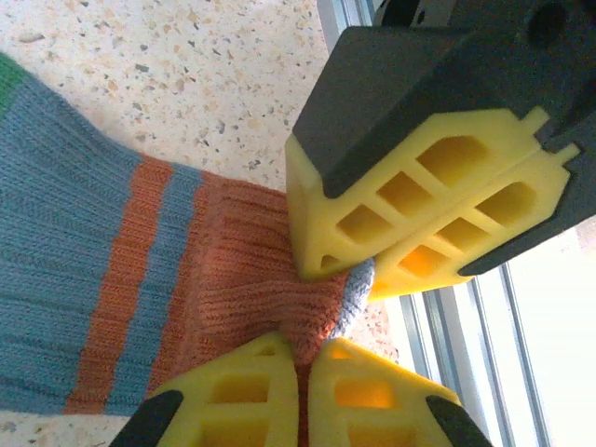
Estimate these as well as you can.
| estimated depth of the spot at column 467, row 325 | 18.5 centimetres |
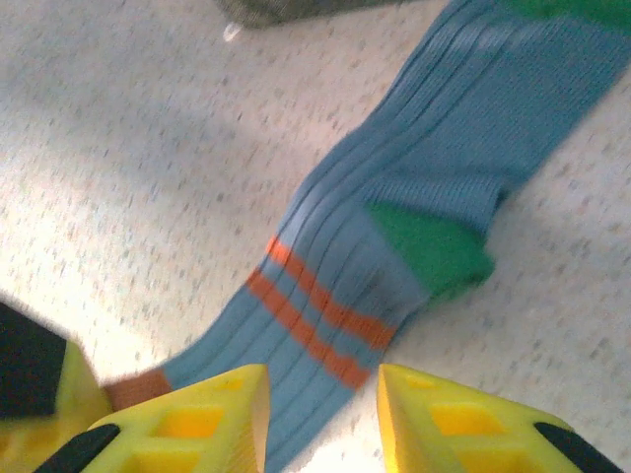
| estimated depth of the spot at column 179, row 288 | 20.9 centimetres |
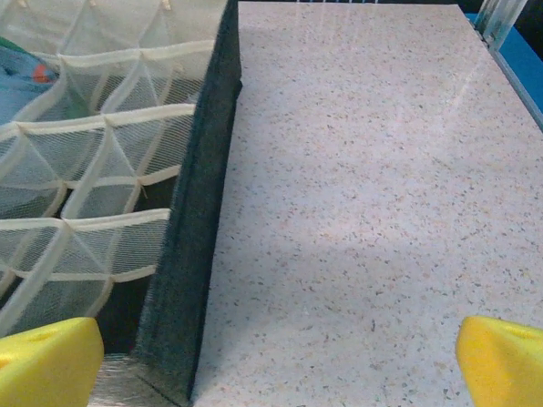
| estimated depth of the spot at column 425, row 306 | 24.3 centimetres |
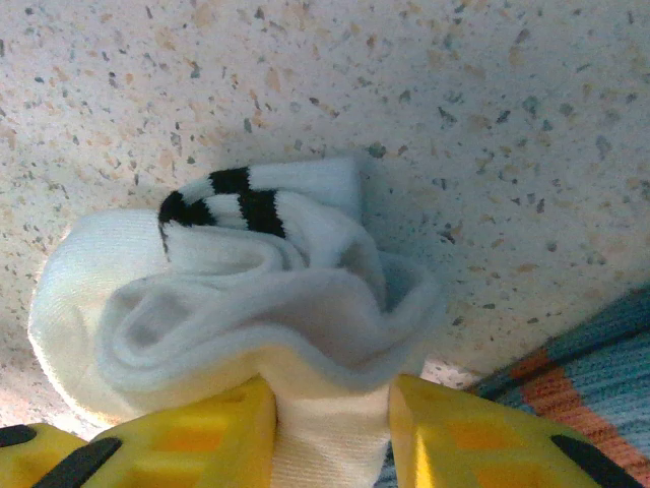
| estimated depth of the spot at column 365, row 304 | 7.9 centimetres |
